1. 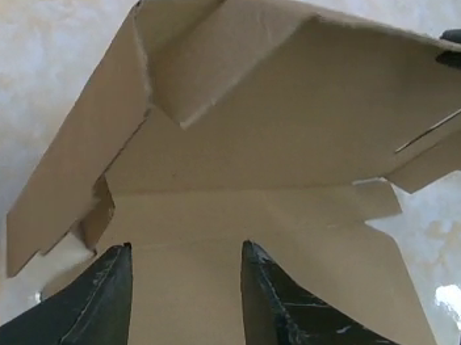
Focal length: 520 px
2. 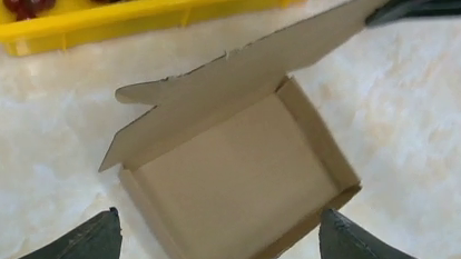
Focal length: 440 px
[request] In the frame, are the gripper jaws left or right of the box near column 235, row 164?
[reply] left
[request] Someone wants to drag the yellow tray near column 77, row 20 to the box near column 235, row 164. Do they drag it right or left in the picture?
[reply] right
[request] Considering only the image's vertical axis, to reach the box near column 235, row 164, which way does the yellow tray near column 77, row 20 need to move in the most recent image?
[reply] down
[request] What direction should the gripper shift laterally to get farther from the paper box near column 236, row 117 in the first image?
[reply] left
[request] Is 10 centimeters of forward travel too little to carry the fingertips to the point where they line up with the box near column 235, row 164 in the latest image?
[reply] yes
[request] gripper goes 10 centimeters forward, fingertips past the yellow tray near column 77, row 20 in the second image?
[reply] no
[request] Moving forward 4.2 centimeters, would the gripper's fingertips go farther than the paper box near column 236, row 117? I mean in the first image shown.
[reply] no
